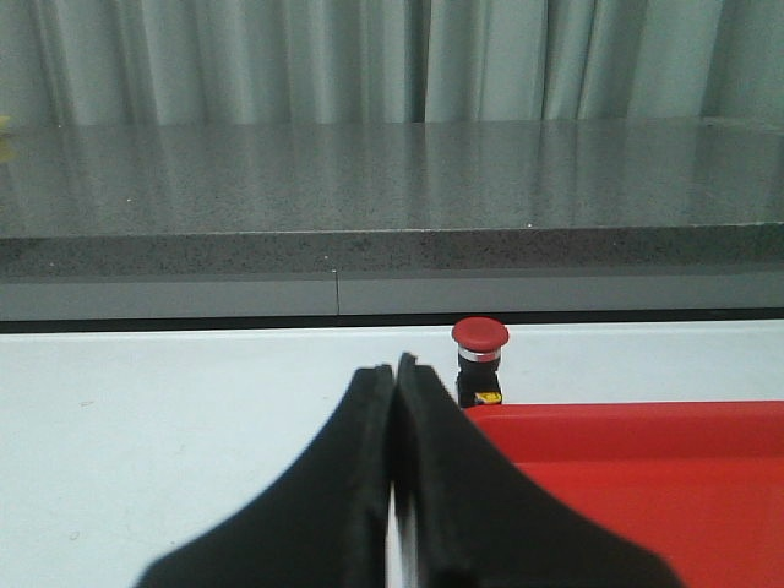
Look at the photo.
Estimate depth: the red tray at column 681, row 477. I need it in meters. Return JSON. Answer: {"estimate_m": 0.378}
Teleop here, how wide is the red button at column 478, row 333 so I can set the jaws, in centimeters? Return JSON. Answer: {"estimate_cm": 3.6}
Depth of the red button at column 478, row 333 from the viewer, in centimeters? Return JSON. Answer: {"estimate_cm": 40.0}
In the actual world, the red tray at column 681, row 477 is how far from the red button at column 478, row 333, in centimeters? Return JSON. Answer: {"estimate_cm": 15.2}
